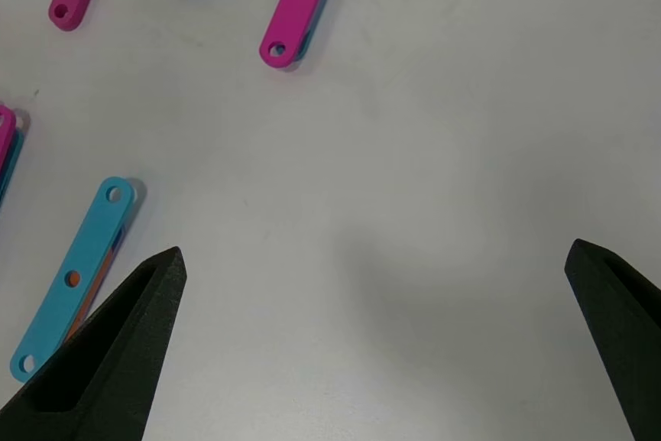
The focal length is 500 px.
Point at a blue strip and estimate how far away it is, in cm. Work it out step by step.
Location: (98, 237)
Opposite edges: (23, 381), (125, 180)
Span in pixels = √((125 - 23)² + (381 - 180)²) = 225 px
Real span ≈ 11.8 cm
Depth = focal length × real span / span in pixels = 500 × 11.8 / 225 = 26.2 cm
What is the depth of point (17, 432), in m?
0.072
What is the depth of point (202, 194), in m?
0.271
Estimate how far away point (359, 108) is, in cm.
26.4
